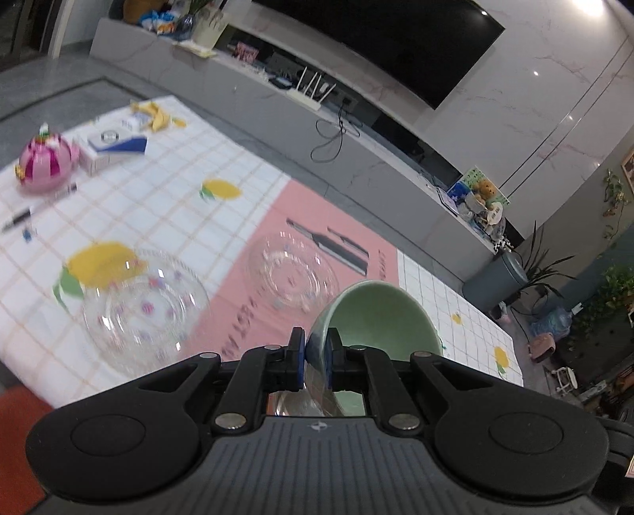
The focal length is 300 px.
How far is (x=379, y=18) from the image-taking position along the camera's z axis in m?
1.07

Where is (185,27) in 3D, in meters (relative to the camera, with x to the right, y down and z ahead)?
(-0.749, -1.345, 1.137)

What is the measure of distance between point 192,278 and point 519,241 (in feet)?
7.12

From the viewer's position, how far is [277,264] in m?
0.43

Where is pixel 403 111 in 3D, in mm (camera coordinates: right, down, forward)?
(487, -864, 1464)

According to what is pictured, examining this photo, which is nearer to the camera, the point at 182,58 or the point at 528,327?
the point at 182,58

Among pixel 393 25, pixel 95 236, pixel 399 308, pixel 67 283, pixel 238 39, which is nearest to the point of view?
pixel 399 308

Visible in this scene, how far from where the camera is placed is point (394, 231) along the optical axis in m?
1.66

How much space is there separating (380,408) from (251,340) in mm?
285

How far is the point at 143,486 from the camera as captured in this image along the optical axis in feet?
0.11

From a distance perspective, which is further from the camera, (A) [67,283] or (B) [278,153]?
(B) [278,153]

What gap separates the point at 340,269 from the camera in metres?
0.50

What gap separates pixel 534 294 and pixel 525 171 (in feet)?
3.84

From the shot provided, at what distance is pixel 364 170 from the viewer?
4.853ft

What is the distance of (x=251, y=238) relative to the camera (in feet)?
1.41

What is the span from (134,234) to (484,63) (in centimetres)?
177.5

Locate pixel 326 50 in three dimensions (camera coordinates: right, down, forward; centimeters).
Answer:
(4.7, -117.6, 131.8)

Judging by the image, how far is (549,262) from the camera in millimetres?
1727

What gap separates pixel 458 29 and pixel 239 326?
1.63 meters

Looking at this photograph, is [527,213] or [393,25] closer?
[393,25]

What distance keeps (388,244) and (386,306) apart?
475 mm

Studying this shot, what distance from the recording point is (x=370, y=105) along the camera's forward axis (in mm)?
1491

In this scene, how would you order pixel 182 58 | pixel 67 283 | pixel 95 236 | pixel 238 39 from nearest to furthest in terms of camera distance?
pixel 67 283 < pixel 95 236 < pixel 182 58 < pixel 238 39
